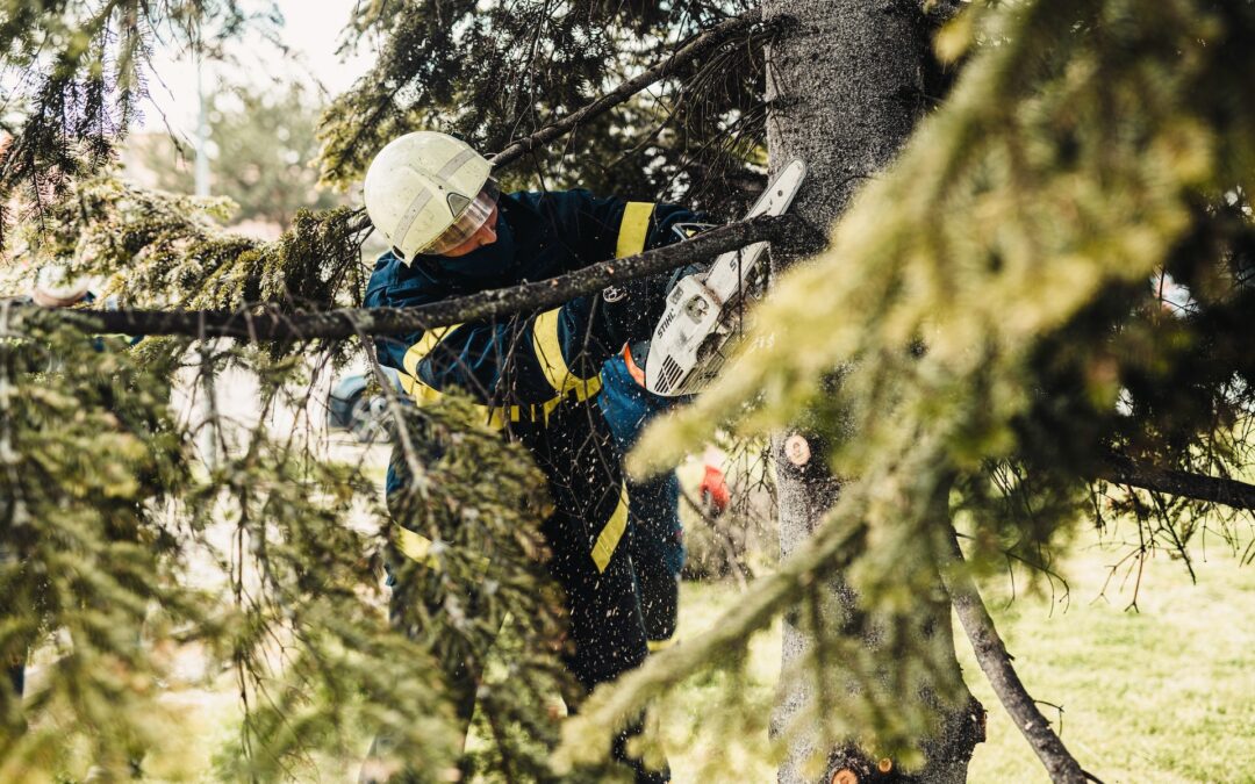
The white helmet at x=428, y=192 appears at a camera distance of 216 cm.
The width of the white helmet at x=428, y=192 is 25 cm.
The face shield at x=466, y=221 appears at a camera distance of 222 cm.
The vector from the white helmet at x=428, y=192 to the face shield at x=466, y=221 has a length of 10 cm.
